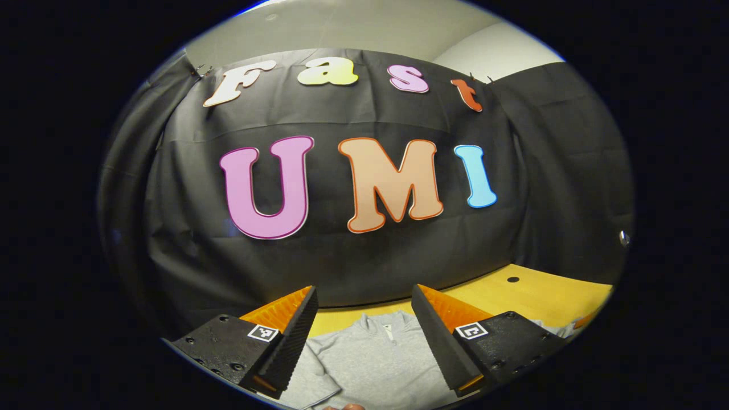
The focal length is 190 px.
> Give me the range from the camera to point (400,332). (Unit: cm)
35
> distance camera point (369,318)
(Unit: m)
0.44
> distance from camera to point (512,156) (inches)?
25
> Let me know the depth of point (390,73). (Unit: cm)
61
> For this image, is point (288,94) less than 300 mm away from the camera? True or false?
false
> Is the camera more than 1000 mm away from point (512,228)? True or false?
false
